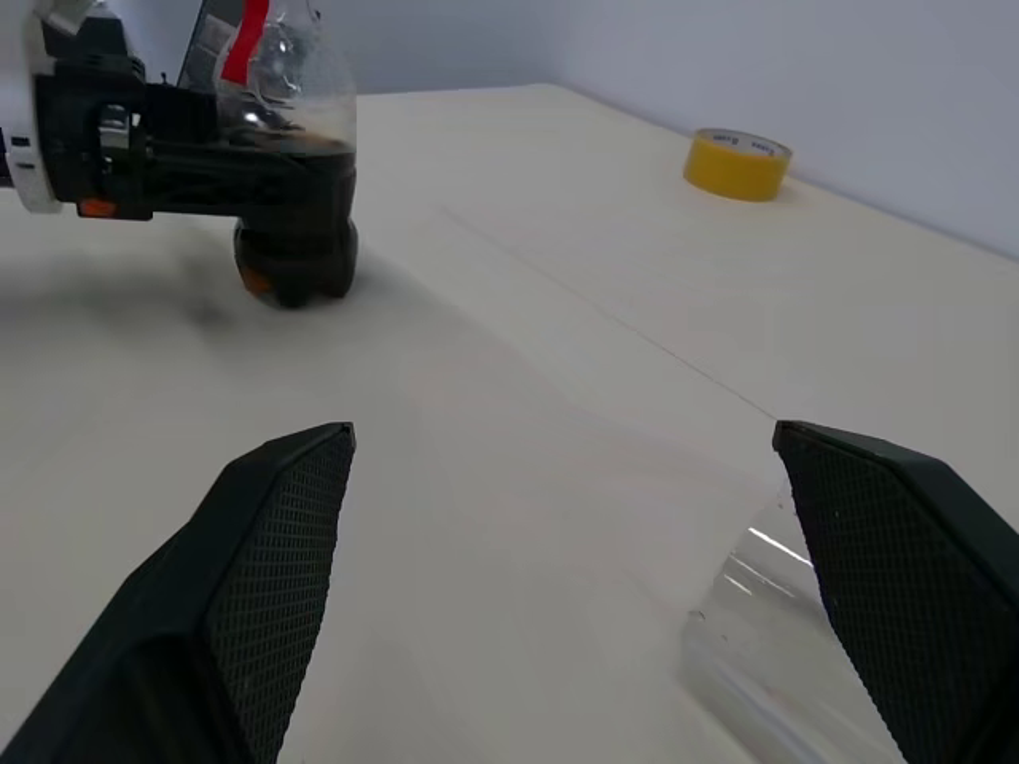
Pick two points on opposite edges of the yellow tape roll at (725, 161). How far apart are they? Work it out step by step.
Physical size ≈ 8.2 cm
Opposite edges: (690, 151), (781, 178)
Size in pixels = sqrt((781 - 690)^2 + (178 - 151)^2) = 95 px
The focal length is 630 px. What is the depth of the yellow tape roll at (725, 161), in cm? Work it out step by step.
Depth = focal length * physical size / size in pixels = 630 * 8.2 / 95 = 54.4 cm
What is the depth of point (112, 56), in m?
0.24
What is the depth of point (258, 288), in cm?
31.0
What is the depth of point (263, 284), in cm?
30.6
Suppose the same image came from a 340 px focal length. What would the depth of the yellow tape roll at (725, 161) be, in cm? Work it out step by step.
Depth = focal length * physical size / size in pixels = 340 * 8.2 / 95 = 29.3 cm
